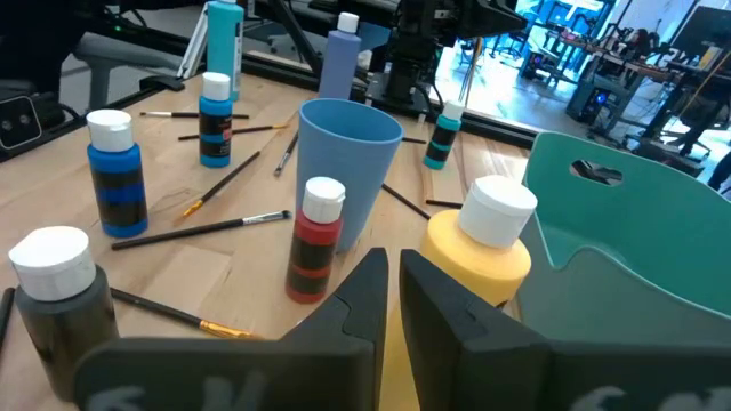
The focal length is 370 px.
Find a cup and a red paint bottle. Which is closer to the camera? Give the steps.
Cup: at (348, 160), depth ~ 27.3 cm
Red paint bottle: at (318, 222), depth ~ 24.6 cm
Comparison: 24.6 < 27.3
Closer: red paint bottle
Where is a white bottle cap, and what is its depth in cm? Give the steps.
Position in the image: (323, 199)
Opposite edges: (323, 177), (323, 223)
Span in the image = 223 - 177 = 46 px
Real span ~ 3.1 cm
Depth = focal length * real span / span in the image = 370 * 3.1 / 46 = 24.9 cm
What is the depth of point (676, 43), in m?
3.90
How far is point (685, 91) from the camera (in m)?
3.88
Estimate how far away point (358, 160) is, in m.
0.27
